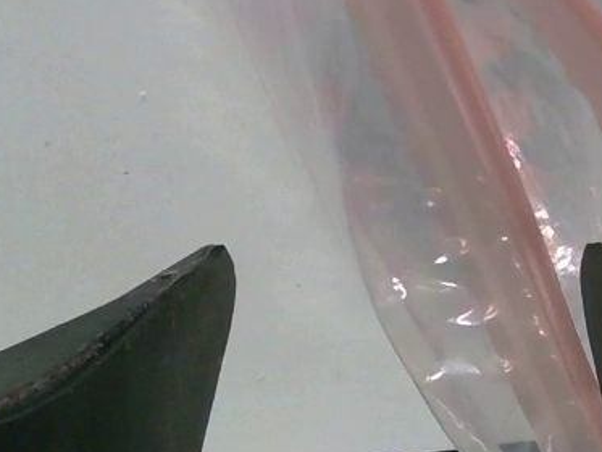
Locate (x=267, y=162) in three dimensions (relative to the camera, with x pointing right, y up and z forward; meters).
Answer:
(-0.013, 0.026, 0.286)

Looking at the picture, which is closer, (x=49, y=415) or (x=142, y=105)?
(x=49, y=415)

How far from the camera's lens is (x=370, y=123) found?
282mm

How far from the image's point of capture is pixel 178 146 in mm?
273

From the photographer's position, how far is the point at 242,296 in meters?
0.306

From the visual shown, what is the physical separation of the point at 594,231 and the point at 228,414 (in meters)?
0.205

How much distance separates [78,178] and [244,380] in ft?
0.383

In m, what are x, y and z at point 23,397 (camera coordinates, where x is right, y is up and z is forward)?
(-0.028, -0.018, 0.079)

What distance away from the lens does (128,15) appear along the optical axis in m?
0.250

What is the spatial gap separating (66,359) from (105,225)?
0.622ft

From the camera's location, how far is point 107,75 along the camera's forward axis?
0.840 ft

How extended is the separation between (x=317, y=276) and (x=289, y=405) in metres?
0.066

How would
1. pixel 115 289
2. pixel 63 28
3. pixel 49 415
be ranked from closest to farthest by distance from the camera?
pixel 49 415
pixel 63 28
pixel 115 289

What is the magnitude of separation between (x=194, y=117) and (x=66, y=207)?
0.056 metres

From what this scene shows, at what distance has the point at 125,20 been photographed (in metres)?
0.250

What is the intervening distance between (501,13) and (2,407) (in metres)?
0.272

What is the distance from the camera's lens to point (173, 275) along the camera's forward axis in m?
0.131

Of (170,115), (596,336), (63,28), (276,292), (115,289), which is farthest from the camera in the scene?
(276,292)

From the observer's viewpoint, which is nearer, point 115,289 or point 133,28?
point 133,28

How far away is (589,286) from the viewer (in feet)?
0.448

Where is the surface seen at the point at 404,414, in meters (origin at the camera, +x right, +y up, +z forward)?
(0.054, -0.096, 0.360)

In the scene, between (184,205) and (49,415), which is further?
(184,205)

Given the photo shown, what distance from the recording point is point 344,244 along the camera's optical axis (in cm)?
31.1
